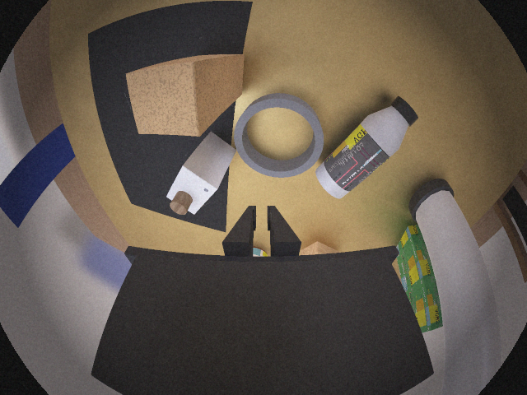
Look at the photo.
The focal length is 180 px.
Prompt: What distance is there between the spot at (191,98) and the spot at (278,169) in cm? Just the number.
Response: 14.3

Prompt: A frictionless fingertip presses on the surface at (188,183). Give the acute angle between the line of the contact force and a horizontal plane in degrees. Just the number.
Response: 90

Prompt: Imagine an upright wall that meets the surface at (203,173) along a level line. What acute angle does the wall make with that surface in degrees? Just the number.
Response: 0

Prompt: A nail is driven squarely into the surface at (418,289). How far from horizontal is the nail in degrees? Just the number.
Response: 0

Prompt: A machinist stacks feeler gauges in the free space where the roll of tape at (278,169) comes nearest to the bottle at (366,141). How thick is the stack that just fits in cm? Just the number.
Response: 0.9

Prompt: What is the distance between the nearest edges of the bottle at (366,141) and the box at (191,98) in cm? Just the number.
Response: 11.3

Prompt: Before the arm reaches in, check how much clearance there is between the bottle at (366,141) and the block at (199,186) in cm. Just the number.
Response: 9.8

